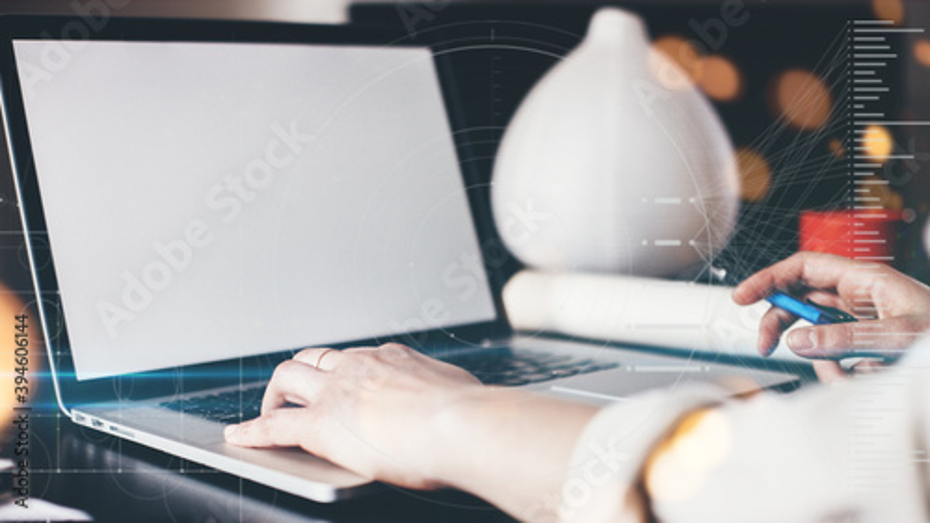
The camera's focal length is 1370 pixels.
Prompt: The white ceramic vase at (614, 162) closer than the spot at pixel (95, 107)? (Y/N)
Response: N

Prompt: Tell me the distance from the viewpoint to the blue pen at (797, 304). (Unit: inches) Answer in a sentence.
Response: The z-distance from the camera to the blue pen at (797, 304) is 31.1 inches.

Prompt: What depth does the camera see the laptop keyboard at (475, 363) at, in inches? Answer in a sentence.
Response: The laptop keyboard at (475, 363) is at a depth of 34.0 inches.

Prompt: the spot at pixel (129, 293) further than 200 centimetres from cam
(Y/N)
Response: N

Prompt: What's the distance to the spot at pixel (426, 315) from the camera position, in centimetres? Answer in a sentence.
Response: The distance between the lens and the spot at pixel (426, 315) is 89.7 centimetres.

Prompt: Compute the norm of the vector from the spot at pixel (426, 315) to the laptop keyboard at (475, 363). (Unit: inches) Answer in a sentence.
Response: Taking depth into account, the spot at pixel (426, 315) and the laptop keyboard at (475, 363) are 2.1 inches apart.

